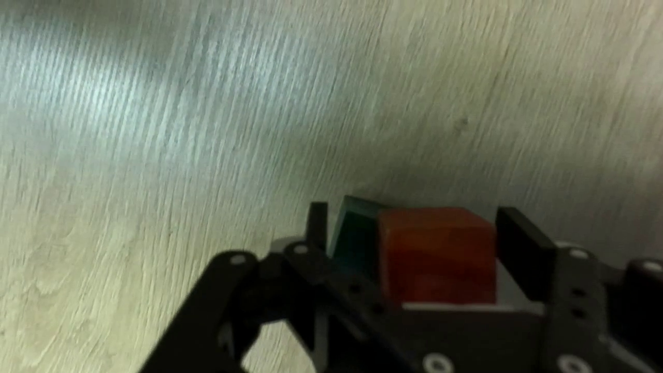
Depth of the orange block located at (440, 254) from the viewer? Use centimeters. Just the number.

15.9

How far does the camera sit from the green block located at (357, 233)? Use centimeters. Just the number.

19.4

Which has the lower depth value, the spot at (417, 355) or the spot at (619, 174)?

spot at (417, 355)

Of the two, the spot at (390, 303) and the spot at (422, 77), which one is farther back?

spot at (422, 77)

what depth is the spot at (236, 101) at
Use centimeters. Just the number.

21.6

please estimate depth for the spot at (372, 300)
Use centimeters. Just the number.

9.0

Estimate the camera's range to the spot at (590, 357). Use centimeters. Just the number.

7.1

